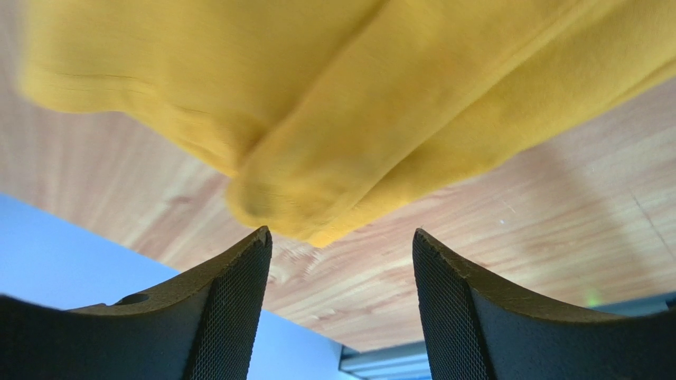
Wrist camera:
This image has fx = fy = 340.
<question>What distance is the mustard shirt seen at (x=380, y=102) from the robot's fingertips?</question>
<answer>0.059 m.</answer>
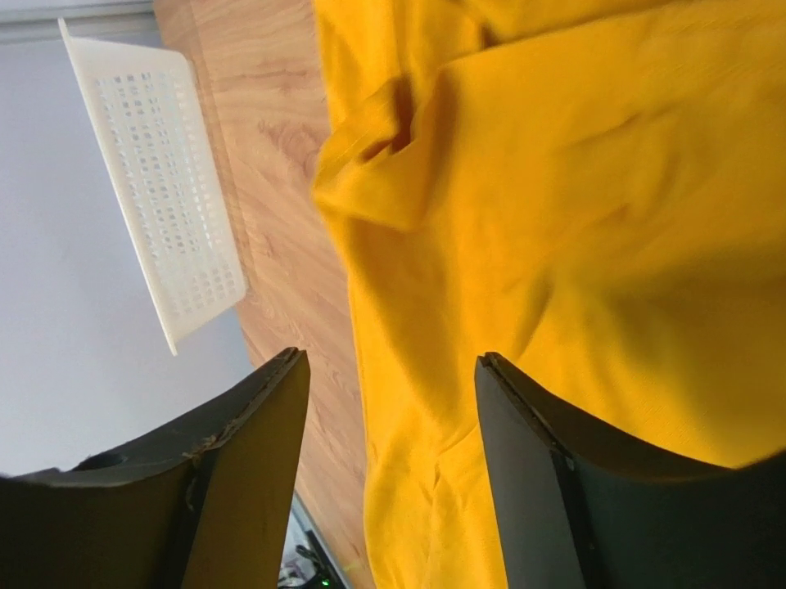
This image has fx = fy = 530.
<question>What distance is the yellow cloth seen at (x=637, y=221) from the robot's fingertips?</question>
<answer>0.077 m.</answer>
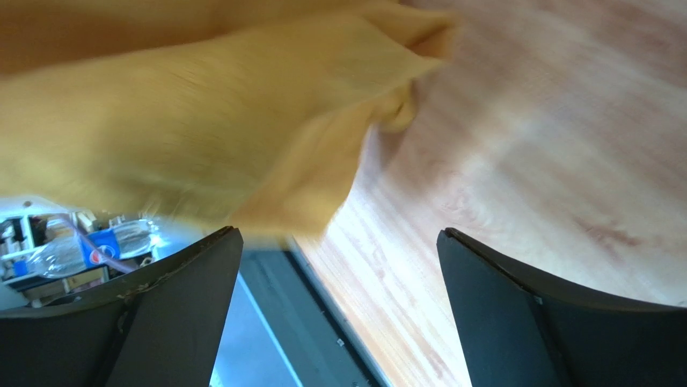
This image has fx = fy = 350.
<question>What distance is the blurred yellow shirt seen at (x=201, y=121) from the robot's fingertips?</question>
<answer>0.071 m.</answer>
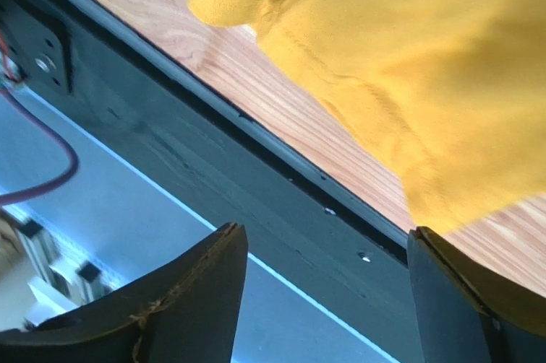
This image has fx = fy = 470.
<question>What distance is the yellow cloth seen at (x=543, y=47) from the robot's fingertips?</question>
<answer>0.096 m.</answer>
